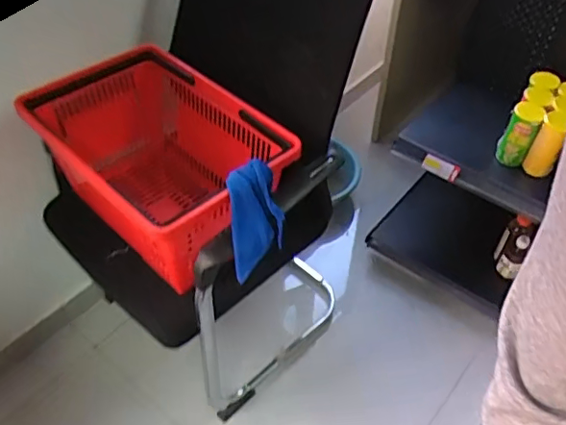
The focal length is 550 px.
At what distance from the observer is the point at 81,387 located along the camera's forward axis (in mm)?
1425

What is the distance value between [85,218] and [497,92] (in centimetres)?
105.2

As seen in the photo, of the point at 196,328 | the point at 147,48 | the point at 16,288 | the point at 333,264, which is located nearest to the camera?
the point at 196,328

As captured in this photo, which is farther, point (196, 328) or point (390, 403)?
point (390, 403)

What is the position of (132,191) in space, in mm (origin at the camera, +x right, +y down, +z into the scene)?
(-324, -44, 1195)

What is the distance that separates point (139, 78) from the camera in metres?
1.133

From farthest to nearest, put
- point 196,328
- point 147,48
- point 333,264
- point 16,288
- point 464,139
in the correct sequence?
point 333,264 > point 464,139 > point 16,288 > point 147,48 > point 196,328

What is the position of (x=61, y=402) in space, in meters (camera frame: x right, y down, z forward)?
(-0.561, 0.480, 1.406)

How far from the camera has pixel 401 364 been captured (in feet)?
4.710

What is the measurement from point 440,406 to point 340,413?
0.248 m

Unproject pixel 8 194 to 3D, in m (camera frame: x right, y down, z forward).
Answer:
(-0.584, -0.038, 1.184)

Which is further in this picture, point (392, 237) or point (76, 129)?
point (392, 237)

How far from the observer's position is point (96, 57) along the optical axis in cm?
122.9

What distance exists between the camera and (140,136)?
3.883ft

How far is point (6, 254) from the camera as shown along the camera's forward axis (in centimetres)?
126.6

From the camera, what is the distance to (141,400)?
135.2cm

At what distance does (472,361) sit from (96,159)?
3.367 ft

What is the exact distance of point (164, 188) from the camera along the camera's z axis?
120.7 centimetres

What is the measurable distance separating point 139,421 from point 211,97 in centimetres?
81.7

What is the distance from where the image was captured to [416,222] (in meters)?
1.599

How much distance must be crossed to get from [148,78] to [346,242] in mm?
880

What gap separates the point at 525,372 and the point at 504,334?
0.029 m
